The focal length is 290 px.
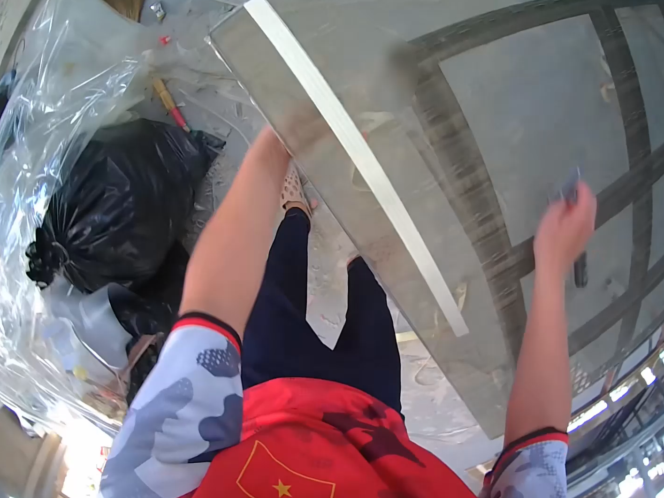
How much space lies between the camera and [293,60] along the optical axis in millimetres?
275

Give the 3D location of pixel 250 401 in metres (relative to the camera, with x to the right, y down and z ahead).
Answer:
(-0.139, 0.257, 0.426)

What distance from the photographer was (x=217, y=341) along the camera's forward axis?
250 millimetres

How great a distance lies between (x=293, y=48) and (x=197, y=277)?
0.920 ft

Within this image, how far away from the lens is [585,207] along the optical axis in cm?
26.7

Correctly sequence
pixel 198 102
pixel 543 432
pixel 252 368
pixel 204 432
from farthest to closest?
1. pixel 198 102
2. pixel 252 368
3. pixel 543 432
4. pixel 204 432

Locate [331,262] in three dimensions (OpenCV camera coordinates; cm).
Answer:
(-0.1, 5.7, 124.6)

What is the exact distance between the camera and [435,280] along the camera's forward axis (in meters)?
0.397

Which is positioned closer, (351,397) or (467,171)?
(467,171)

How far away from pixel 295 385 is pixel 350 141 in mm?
404

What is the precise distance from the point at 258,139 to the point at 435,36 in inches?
10.53

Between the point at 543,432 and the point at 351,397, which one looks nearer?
the point at 543,432

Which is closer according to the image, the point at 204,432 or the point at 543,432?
the point at 204,432

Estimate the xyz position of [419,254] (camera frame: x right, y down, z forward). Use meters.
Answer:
(0.118, 0.007, 0.379)

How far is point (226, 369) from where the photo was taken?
234mm

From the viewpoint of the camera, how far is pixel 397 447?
0.284 m

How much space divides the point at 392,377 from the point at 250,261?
0.454 metres

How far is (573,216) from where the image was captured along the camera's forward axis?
0.273 m

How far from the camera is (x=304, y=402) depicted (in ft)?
1.450

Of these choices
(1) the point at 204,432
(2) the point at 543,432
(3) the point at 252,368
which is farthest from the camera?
(3) the point at 252,368

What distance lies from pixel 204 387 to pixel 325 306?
116.1 centimetres

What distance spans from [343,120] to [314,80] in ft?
0.190

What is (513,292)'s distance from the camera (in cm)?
41.8
